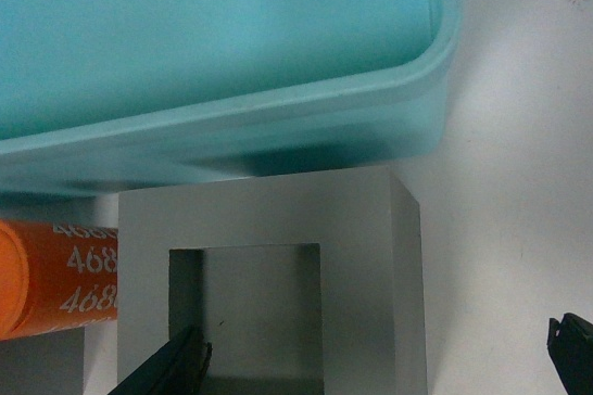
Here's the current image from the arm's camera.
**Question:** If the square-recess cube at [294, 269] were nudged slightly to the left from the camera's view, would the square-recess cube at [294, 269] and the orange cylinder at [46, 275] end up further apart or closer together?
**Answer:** closer together

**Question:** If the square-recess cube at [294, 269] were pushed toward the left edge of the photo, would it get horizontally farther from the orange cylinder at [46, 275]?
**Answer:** no

